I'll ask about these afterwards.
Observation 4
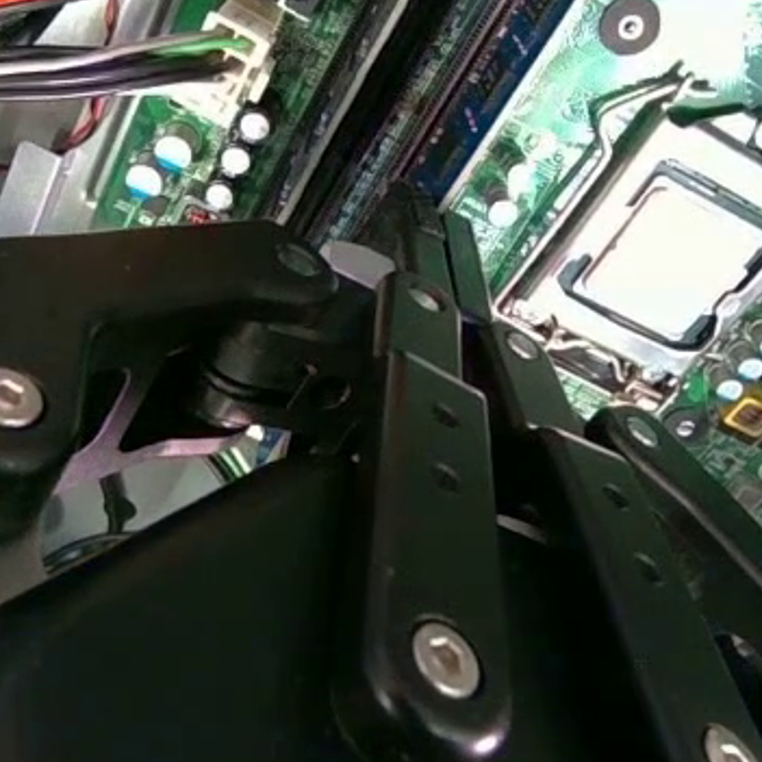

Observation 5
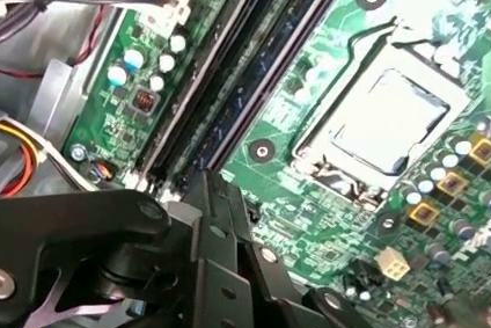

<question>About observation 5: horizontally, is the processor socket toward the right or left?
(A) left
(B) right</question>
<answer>(B)</answer>
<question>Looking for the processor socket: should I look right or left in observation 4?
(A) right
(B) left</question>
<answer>(A)</answer>
